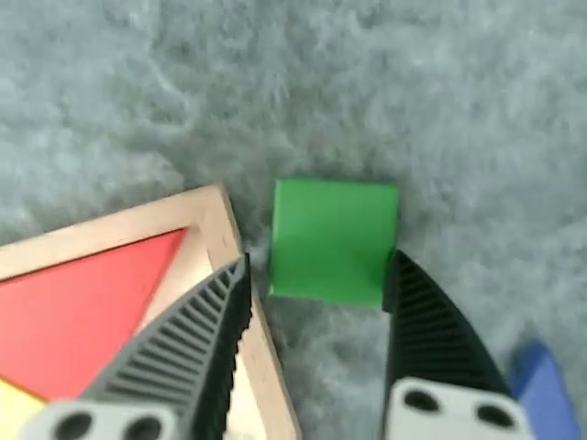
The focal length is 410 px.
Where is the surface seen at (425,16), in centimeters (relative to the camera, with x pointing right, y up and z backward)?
(3.8, 5.8, -11.8)

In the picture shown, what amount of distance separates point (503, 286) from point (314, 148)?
7.2cm

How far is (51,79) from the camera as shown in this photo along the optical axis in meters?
0.125

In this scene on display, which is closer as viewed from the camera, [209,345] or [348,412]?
[209,345]

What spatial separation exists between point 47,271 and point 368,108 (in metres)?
0.107

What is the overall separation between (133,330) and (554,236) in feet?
0.427

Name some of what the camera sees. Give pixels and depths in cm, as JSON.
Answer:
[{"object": "red triangle", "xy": [83, 307], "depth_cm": 12.5}, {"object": "fuzzy grey counter", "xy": [458, 110], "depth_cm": 12.1}, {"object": "tray", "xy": [219, 215], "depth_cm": 11.9}, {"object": "green square", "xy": [335, 240], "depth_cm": 11.8}]

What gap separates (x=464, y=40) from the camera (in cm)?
11.9

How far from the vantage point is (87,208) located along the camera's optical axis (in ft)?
0.427

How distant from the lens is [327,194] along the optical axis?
0.386 ft

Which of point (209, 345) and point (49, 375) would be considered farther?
point (49, 375)

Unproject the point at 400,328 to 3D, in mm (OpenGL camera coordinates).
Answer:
(24, -24, -92)

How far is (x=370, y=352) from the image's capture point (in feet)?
0.436

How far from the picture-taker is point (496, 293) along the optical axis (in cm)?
12.9

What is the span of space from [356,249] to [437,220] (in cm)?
2.8

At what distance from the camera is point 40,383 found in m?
0.130

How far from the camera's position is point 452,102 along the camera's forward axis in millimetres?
121
